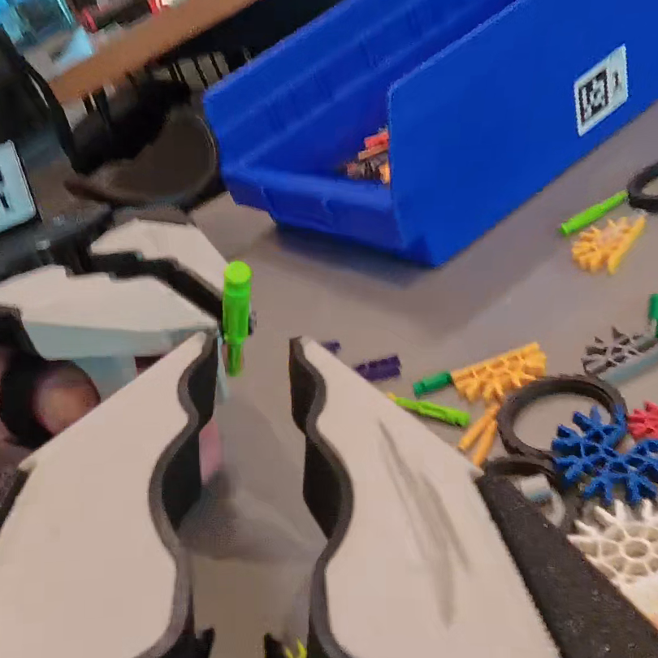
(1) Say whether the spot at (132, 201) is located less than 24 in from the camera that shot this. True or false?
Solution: True.
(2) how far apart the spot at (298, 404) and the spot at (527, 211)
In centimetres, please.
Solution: 29.5 cm.
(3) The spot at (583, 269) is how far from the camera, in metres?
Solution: 0.328 m.
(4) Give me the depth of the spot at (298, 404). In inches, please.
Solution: 5.2 in.
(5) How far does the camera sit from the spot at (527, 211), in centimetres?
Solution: 39.3 cm.
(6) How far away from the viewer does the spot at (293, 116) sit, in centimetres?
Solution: 51.4 cm.
